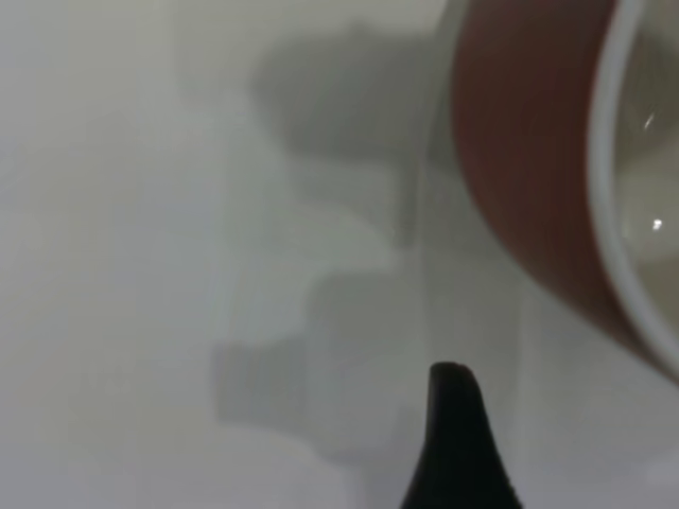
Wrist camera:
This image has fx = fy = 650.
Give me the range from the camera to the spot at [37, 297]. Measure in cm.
About 19.8 cm from the camera.
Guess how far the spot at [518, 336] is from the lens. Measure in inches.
The spot at [518, 336] sits about 7.4 in away.
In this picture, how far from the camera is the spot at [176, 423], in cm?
I'd estimate 20.6 cm.
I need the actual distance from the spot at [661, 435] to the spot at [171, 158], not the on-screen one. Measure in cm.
16.4 cm or so.
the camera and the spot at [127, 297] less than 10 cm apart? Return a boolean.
false
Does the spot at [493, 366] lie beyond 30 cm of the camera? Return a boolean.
false
